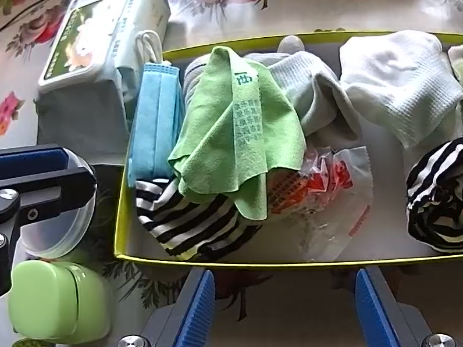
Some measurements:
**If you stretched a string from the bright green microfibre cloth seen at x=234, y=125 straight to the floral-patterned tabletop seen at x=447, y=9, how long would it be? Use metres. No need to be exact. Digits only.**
0.24

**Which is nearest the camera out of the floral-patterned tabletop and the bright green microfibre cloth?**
bright green microfibre cloth

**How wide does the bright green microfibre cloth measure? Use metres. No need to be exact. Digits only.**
0.07

